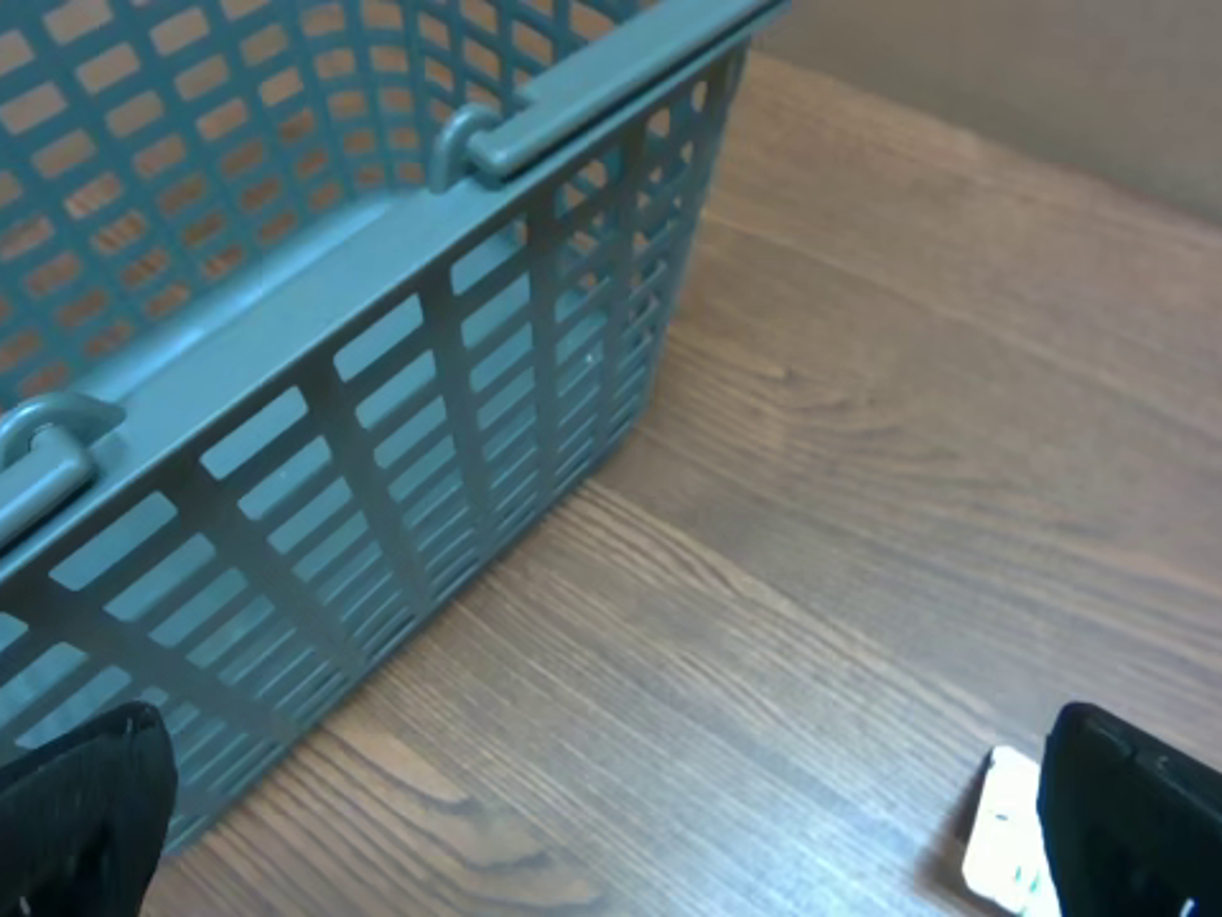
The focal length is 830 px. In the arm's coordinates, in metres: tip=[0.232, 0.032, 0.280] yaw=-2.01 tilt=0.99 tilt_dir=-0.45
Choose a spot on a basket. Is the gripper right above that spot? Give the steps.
Basket: at (227, 255)
Spot straight below the gripper: (572, 890)
Offset right in the picture ≈ -0.194 m
Offset up in the picture ≈ 0.304 m
Picture right, in the arm's axes = (cos(yaw), sin(yaw)) = (cos(-2.01), sin(-2.01)) = (-0.425, -0.905)
Picture up, in the arm's axes = (-sin(yaw), cos(yaw)) = (0.905, -0.425)
Move = offset right × picture right + offset up × picture up = -0.194 × (-0.425, -0.905) + 0.304 × (0.905, -0.425) = (0.358, 0.046) m
Goal = tip + move = (0.232, 0.032) + (0.358, 0.046) = (0.590, 0.078) m
Distance to move = √(0.358² + 0.046²) = 0.361 m
Lined up (within 0.02 m)? 0.361 ≥ 0.02, so no
